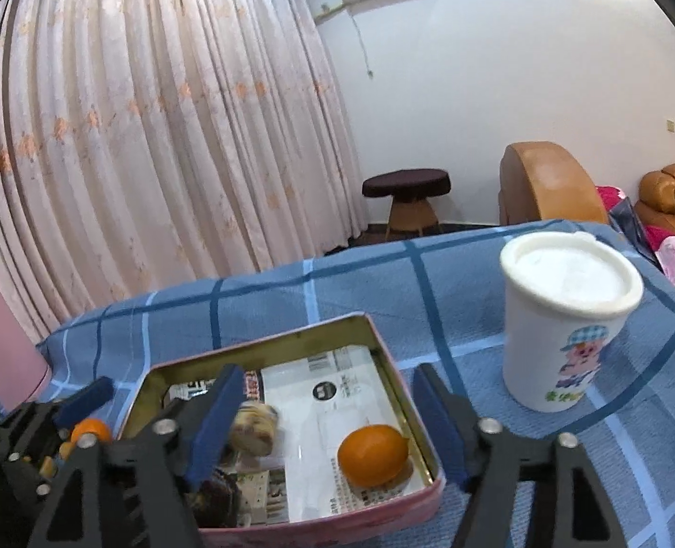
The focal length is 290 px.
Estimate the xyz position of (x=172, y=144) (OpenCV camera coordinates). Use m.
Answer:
(-0.736, -0.604, 1.084)

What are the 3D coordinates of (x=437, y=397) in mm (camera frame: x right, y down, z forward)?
(34, 41, 88)

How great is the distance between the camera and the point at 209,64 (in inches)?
43.74

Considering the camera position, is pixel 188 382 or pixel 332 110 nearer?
pixel 188 382

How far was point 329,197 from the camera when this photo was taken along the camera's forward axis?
2128 mm

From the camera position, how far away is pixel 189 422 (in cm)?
7.3

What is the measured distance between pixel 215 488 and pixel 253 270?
4.734ft

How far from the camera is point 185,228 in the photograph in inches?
47.04

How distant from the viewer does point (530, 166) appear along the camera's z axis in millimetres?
897

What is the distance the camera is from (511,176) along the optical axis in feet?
3.963

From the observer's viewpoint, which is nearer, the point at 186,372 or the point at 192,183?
the point at 186,372

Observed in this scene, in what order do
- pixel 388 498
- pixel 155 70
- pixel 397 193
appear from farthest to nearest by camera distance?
pixel 397 193 > pixel 155 70 > pixel 388 498

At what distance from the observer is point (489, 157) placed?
6.350ft

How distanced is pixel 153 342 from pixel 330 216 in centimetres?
195.9

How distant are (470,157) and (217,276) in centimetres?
199.9

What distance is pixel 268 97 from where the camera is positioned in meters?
1.531

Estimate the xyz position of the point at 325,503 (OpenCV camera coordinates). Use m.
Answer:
(-0.006, 0.132, 0.132)

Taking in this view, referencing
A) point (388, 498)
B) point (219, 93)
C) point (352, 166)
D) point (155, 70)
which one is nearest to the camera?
point (388, 498)

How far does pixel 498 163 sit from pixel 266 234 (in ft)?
5.932

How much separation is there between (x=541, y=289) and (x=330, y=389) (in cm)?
16.7

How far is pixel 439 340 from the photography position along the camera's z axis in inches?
9.18

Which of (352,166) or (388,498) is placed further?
(352,166)

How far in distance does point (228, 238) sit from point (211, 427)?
1.376m
